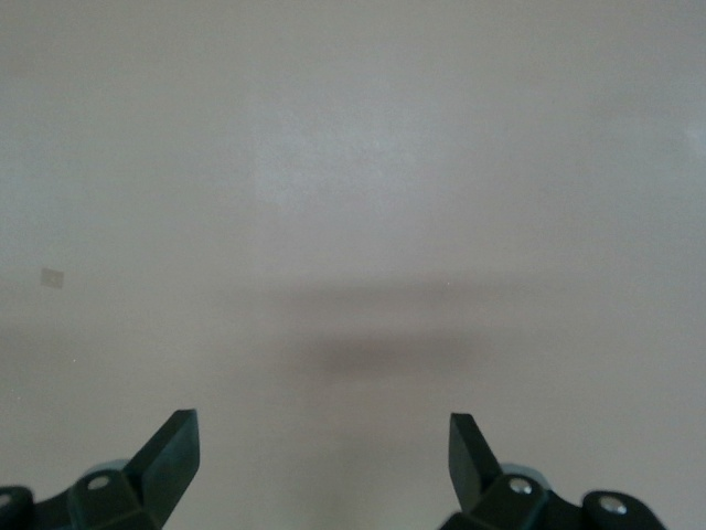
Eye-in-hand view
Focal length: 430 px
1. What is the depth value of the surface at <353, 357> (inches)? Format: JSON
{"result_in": 22.5}
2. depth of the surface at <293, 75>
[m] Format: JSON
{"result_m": 0.532}
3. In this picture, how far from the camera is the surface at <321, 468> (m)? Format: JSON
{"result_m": 0.591}
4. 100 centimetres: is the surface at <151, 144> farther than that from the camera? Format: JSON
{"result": false}
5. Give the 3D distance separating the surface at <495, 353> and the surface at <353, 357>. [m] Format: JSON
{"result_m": 0.190}
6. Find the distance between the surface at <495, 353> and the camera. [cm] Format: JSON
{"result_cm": 56.8}
